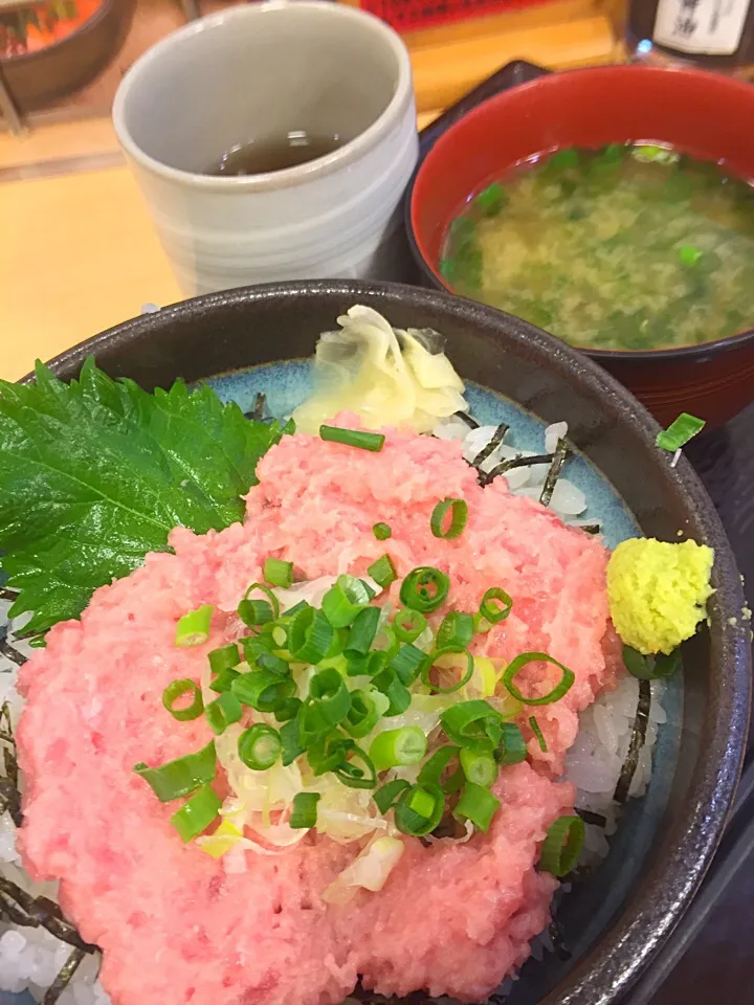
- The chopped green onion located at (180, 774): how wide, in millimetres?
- about 8 millimetres
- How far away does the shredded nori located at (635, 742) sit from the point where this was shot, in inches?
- about 10.9 inches
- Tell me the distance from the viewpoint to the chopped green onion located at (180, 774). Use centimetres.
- about 27.0 centimetres
